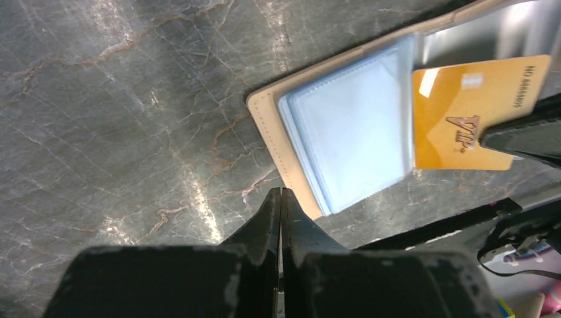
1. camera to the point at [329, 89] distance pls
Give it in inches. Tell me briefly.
The point at [329, 89] is at a depth of 5.4 in.
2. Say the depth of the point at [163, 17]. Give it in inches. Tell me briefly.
In this image, the depth of the point at [163, 17] is roughly 4.1 in.
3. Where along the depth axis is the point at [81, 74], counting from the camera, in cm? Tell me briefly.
From where the picture was taken, the point at [81, 74] is about 10.7 cm away.
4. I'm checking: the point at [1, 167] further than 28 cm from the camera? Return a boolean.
false
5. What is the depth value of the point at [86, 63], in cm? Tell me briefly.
Measured from the camera, the point at [86, 63] is 10.6 cm away.
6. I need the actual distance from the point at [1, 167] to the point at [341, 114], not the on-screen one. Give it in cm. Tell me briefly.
The 3D distance between the point at [1, 167] and the point at [341, 114] comes to 15.4 cm.
